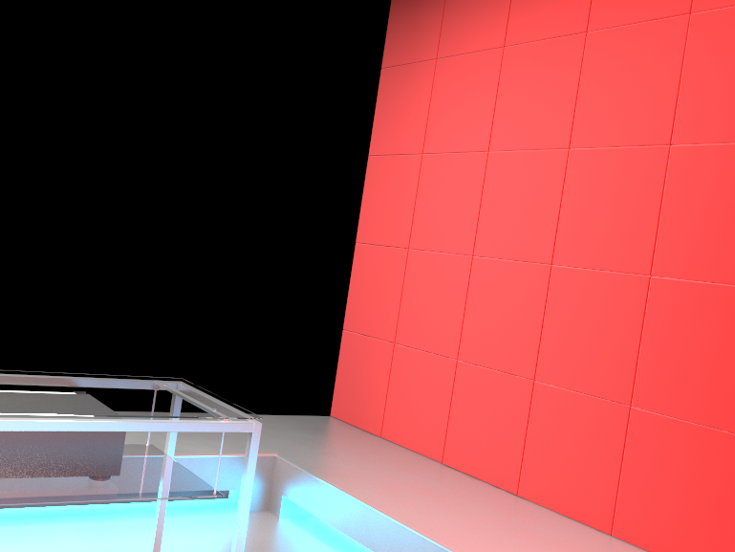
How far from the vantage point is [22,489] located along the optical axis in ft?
6.69

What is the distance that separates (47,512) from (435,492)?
154cm

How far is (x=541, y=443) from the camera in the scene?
3552 mm

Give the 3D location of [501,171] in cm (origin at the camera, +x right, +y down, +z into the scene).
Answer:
(62, -48, 393)

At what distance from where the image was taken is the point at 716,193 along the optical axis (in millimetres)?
3025

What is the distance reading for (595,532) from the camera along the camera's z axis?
10.6ft

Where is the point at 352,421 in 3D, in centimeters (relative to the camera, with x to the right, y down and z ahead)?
(-8, 80, 467)

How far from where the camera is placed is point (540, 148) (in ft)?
12.3

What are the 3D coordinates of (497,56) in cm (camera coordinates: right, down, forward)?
(62, -104, 404)

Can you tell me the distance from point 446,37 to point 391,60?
47cm

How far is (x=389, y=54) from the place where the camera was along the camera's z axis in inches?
188

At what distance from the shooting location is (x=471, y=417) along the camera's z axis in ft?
12.8

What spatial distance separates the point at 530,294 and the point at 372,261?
3.98 ft

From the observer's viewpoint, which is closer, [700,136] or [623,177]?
[700,136]

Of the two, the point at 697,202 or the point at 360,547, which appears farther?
the point at 360,547

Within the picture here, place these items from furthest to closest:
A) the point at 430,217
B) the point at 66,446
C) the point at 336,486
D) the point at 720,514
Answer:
1. the point at 430,217
2. the point at 336,486
3. the point at 720,514
4. the point at 66,446

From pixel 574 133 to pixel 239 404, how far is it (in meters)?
2.22

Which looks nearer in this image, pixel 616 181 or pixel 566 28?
pixel 616 181

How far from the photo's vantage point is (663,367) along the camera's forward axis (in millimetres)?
3117

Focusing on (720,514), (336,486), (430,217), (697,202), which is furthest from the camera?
(430,217)

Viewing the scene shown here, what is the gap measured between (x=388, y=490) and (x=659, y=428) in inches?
42.5

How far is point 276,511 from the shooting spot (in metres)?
3.67

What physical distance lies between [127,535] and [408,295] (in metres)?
1.86
